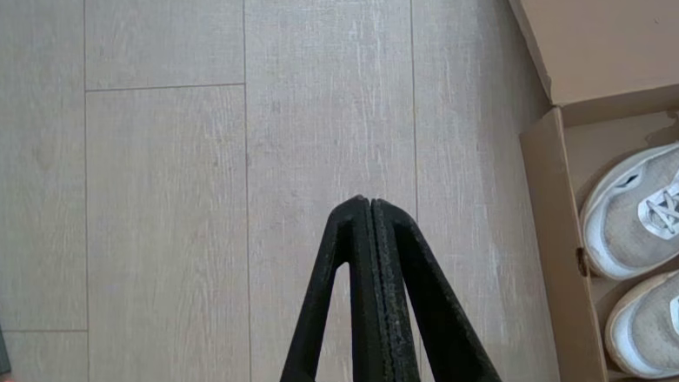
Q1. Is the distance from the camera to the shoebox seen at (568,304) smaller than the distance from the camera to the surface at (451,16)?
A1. yes

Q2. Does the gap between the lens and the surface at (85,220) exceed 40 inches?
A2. no

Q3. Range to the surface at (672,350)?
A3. 59.1 centimetres

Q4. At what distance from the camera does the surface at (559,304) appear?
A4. 62.7 centimetres

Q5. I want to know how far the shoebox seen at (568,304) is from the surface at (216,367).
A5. 41.1 centimetres

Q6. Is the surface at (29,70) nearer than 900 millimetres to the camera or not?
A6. yes

